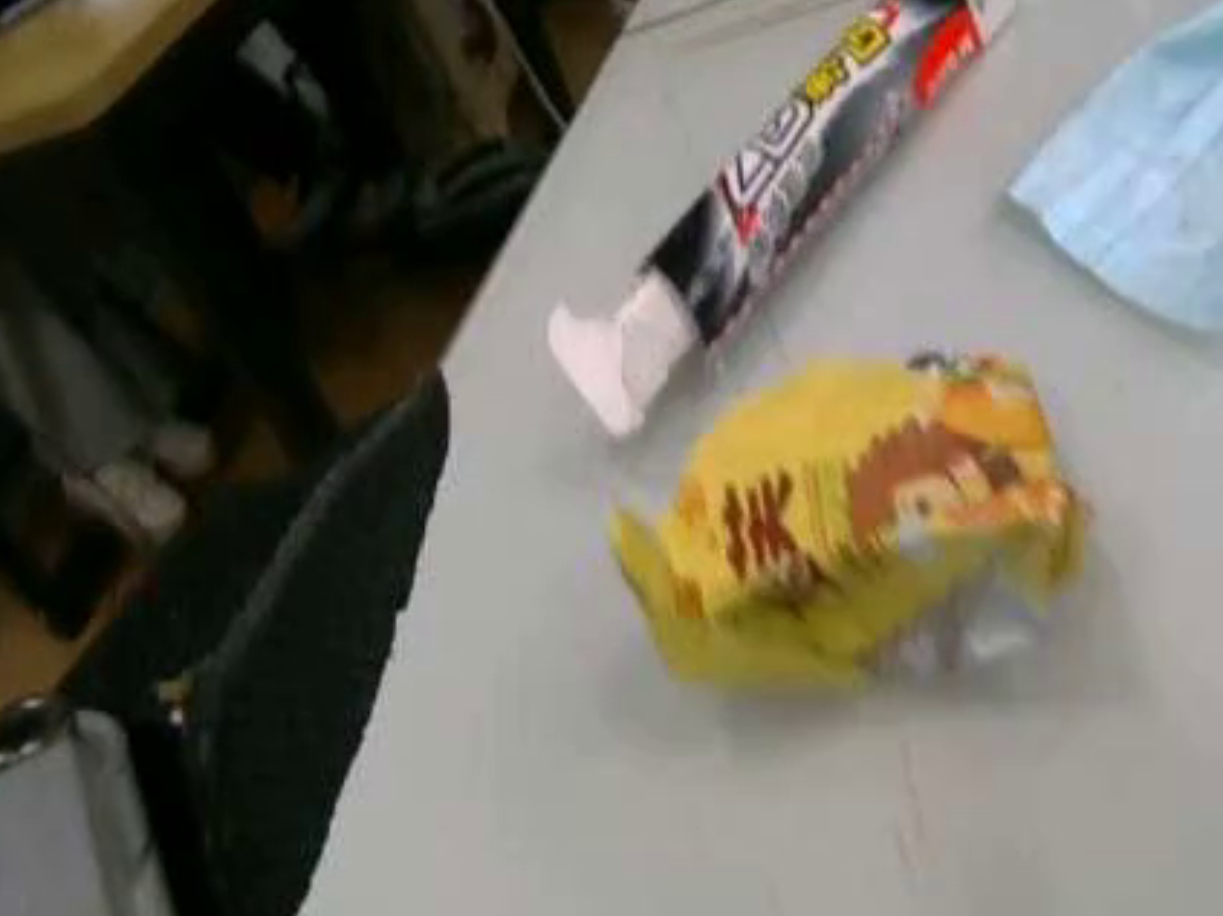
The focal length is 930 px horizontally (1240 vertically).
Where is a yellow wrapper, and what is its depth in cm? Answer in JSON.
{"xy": [860, 489], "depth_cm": 20.5}
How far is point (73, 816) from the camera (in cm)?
6.2
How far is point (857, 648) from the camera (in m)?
0.20
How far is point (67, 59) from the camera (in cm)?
103.0
